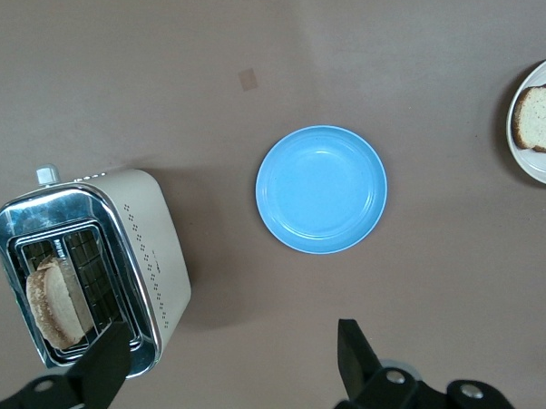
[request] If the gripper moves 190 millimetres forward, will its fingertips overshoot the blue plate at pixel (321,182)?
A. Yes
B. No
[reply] B
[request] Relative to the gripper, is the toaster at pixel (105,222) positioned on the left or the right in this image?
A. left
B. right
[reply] A
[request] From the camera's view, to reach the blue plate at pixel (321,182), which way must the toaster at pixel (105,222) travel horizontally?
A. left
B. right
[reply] B
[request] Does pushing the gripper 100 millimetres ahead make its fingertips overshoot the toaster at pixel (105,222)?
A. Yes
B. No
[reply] B
